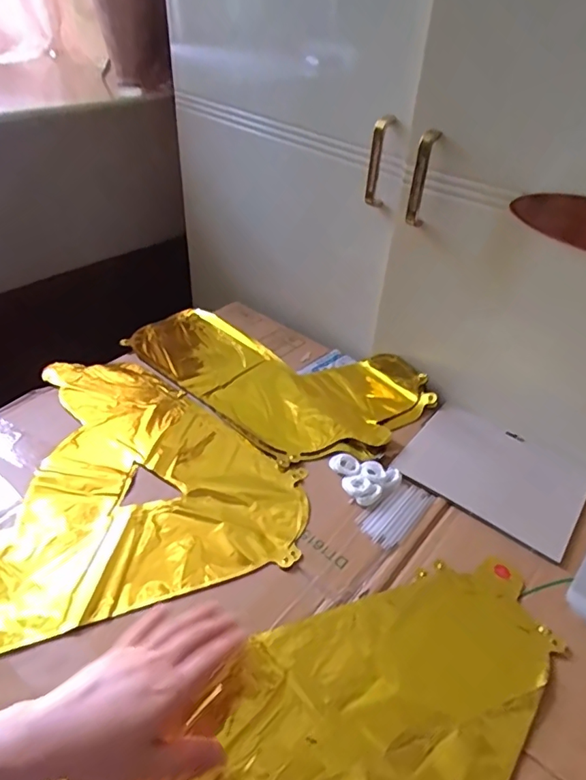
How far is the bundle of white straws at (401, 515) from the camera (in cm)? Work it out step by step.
Opposite edges: (421, 488), (372, 541)
Physical size ≈ 7.7 cm
Apparent size = sqrt((421 - 372)^2 + (541 - 488)^2) = 72 px
Focal length ≈ 510 px
Depth = focal length * physical size / apparent size = 510 * 7.7 / 72 = 54.5 cm
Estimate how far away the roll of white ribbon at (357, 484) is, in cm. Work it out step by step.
Opposite edges: (341, 482), (370, 482)
Physical size ≈ 3.2 cm
Apparent size = 370 - 341 = 29 px
Depth = focal length * physical size / apparent size = 510 * 3.2 / 29 = 56.3 cm
